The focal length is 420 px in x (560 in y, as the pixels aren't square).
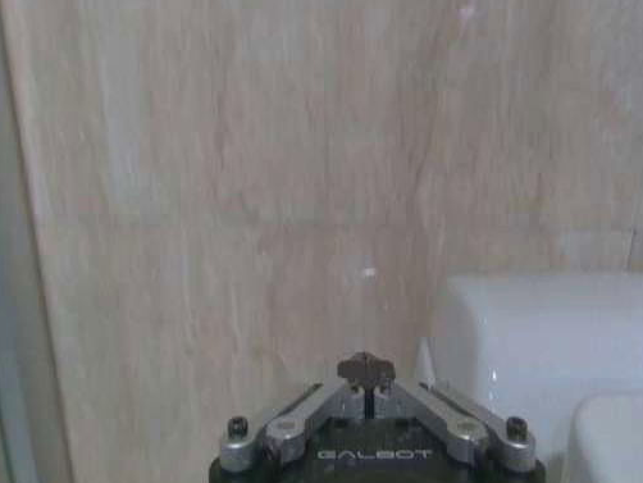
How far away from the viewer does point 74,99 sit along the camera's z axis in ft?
1.280

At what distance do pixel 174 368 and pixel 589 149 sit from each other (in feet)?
1.413

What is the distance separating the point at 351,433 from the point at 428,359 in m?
0.224

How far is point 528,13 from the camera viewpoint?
35.6 cm

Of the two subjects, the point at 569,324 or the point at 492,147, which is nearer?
the point at 569,324

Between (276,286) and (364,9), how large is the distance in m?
0.207

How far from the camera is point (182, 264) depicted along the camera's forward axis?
0.410 metres

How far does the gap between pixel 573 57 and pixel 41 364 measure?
550 millimetres

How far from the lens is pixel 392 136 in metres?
0.382

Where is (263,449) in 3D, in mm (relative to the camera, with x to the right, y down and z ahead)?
(-18, 48, 130)

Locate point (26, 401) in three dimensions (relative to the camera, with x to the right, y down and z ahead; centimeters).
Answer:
(-28.4, 11.6, 42.3)

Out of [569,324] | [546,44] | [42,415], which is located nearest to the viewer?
[569,324]

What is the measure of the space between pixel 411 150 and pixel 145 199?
9.86 inches

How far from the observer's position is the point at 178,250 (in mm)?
408

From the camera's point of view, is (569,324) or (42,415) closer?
(569,324)

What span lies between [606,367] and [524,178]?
0.611 ft

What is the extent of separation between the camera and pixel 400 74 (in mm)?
371

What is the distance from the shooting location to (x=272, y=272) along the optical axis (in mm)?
407

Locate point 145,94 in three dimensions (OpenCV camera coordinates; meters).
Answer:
(-0.157, -0.099, 0.386)

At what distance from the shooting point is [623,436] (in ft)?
0.542

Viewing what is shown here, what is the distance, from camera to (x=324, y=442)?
0.444ft

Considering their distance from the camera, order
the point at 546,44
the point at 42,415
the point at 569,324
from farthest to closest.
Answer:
the point at 42,415
the point at 546,44
the point at 569,324

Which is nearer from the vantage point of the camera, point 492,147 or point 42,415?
point 492,147
